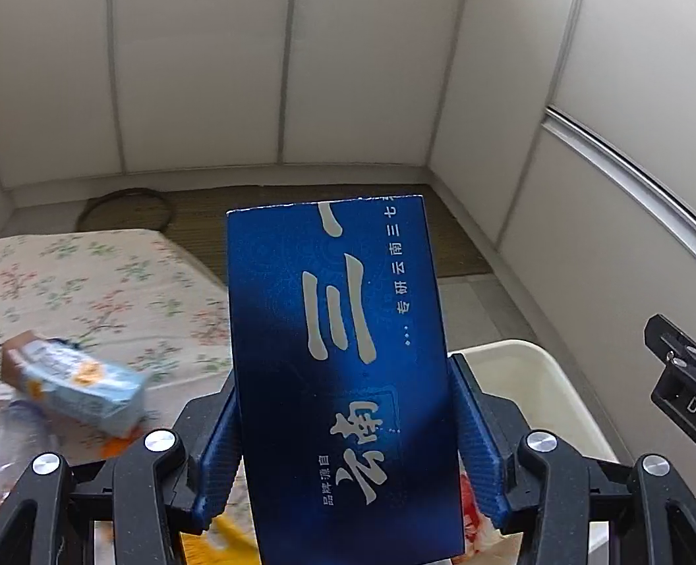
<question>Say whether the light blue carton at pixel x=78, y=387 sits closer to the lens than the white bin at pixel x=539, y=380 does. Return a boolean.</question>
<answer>True</answer>
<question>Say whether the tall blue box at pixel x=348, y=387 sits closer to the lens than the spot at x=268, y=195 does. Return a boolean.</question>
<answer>True</answer>
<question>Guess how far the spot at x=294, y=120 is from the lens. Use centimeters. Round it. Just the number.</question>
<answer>90</answer>
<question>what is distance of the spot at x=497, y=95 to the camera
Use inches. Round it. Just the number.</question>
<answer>28</answer>
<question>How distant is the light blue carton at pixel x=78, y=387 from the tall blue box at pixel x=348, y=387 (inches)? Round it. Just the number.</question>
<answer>9</answer>
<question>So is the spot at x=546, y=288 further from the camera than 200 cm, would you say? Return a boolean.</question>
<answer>False</answer>
